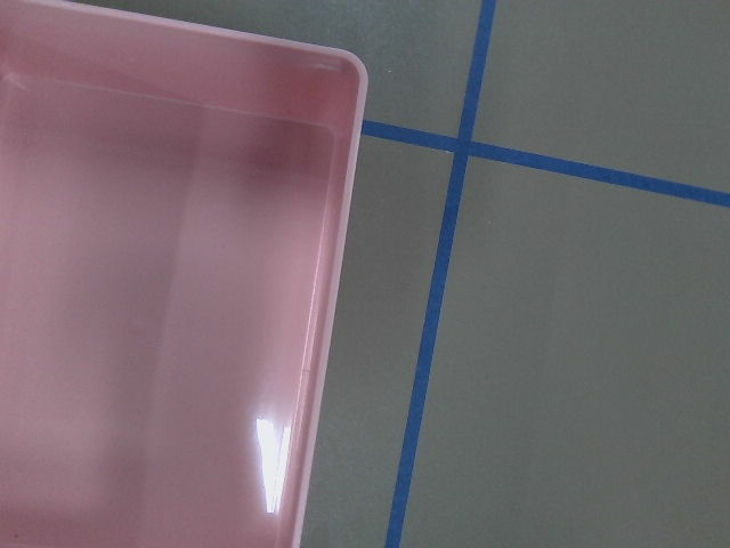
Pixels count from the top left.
point (457, 133) to point (178, 167) straight line (cm): 19.1
point (139, 338) to point (197, 137) straight line (cm): 13.8
point (74, 501) to point (580, 291) straight line (cm): 37.1
